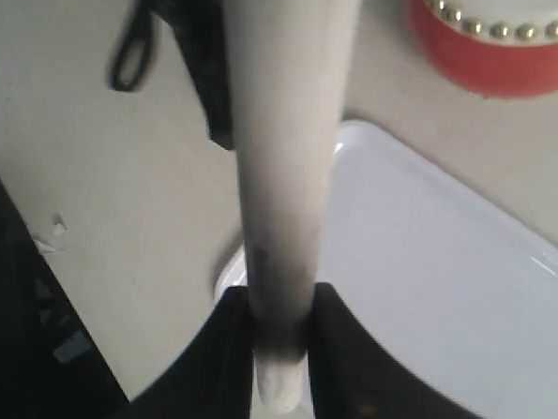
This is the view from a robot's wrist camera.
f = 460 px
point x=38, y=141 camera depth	48.4 centimeters
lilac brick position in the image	no lilac brick in this image
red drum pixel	x=489, y=65
